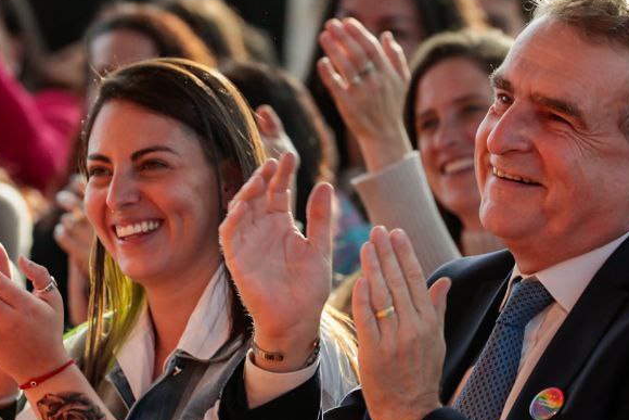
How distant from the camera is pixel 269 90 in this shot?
20.7 ft

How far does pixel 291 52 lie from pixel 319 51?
12.5ft

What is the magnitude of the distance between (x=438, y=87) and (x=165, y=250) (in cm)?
180

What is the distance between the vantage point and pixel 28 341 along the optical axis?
430cm

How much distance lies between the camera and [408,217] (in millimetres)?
5687

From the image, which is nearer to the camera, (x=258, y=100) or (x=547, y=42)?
(x=547, y=42)

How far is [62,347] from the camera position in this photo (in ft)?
14.4

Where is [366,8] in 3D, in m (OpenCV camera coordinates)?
(0.11, -0.43, 7.82)

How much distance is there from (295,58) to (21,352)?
7.48 meters

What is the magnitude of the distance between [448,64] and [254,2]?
560 centimetres

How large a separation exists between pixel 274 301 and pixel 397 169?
6.30 ft

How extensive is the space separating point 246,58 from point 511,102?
15.4 feet

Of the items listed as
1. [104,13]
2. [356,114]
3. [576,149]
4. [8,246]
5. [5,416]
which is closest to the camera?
[576,149]

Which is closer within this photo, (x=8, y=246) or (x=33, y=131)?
(x=8, y=246)

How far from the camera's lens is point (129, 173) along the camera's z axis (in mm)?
4691

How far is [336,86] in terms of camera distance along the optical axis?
18.8 ft

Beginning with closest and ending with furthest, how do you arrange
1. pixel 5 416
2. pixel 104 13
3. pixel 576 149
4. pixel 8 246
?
pixel 576 149 → pixel 5 416 → pixel 8 246 → pixel 104 13

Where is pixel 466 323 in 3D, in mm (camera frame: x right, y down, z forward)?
(173, 129, 4161)

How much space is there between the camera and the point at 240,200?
3.83 m

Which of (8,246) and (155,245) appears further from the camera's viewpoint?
(8,246)

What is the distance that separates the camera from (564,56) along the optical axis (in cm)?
381

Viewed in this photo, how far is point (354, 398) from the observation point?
423 cm

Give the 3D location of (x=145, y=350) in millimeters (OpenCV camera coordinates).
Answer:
(-221, 183, 4805)
